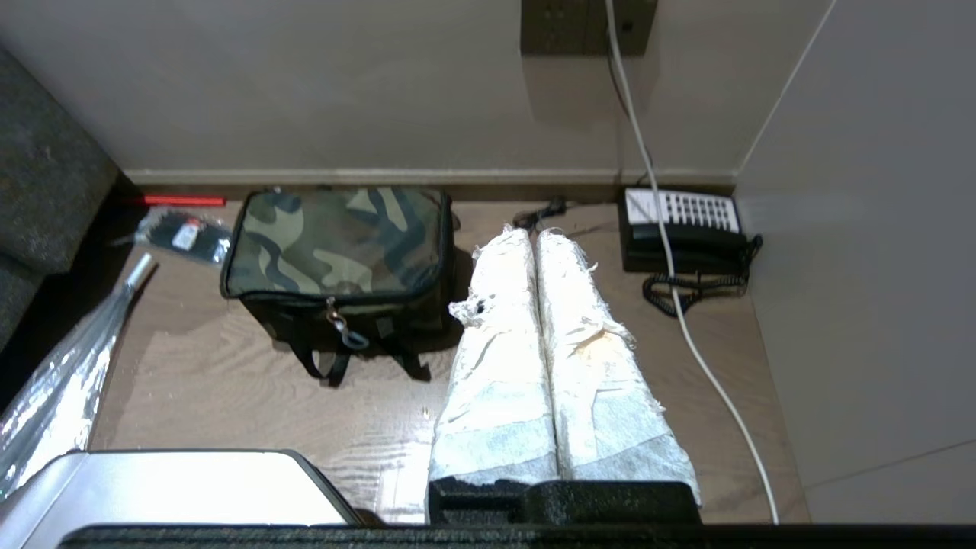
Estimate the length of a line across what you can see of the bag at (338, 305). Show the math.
Physical size ≈ 31.4 cm
Edge pixels: (338, 188), (338, 384)
Size in pixels = 384 - 188 = 196 px
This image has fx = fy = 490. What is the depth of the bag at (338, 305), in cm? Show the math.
Depth = focal length * physical size / size in pixels = 490 * 31.4 / 196 = 78.5 cm
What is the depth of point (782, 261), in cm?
75.3
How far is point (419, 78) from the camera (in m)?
0.75
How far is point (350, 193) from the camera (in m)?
0.77
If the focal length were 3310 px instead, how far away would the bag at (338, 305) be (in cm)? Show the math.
Depth = focal length * physical size / size in pixels = 3310 * 31.4 / 196 = 530.3 cm
